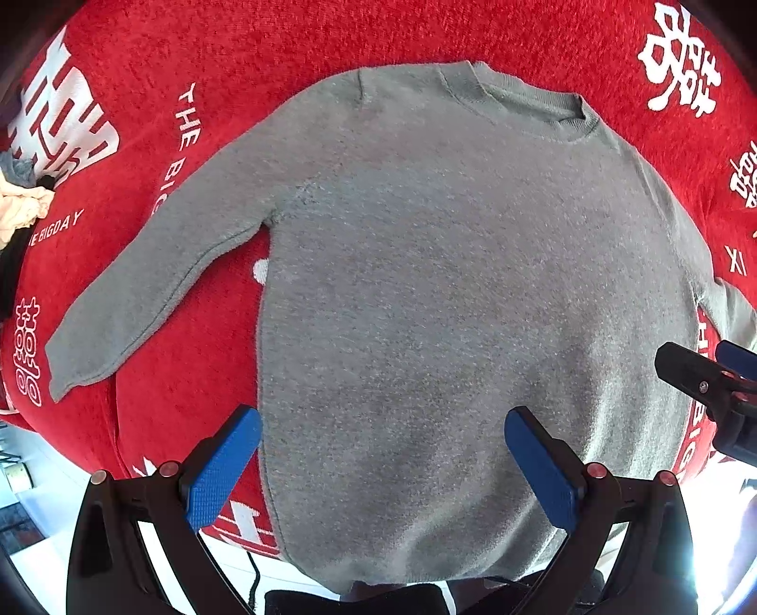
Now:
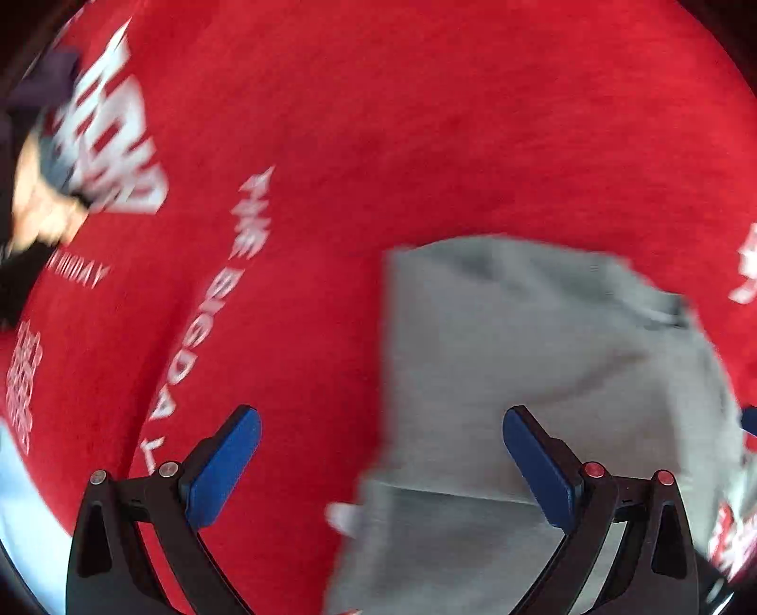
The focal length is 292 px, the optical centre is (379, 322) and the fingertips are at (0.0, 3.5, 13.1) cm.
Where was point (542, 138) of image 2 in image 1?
out of view
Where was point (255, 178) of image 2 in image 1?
[184, 93]
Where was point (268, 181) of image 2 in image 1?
[193, 93]
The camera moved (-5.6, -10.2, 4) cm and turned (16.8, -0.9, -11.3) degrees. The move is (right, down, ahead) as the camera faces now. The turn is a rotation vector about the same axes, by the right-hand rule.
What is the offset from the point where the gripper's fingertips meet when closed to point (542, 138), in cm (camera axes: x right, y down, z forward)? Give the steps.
Same point in image 1: out of view, so can't triangulate
Depth ≈ 15.7 cm
Right of the camera ≈ 11.9 cm
Down from the camera ≈ -13.5 cm
From the fingertips = (right, down, depth) - fingertips = (11.9, -13.5, 15.7) - (0.0, 3.5, 13.1) = (11.9, -17.0, 2.6) cm
Between the fingers? no
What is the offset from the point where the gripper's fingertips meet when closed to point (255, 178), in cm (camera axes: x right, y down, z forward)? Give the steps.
Same point in image 1: (184, 93)
Lens distortion: too large to triangulate
Depth ≈ 25.4 cm
Right of the camera ≈ -12.7 cm
Down from the camera ≈ -14.8 cm
From the fingertips = (right, down, depth) - fingertips = (-12.7, -14.8, 25.4) - (0.0, 3.5, 13.1) = (-12.7, -18.3, 12.3) cm
Between the fingers? no
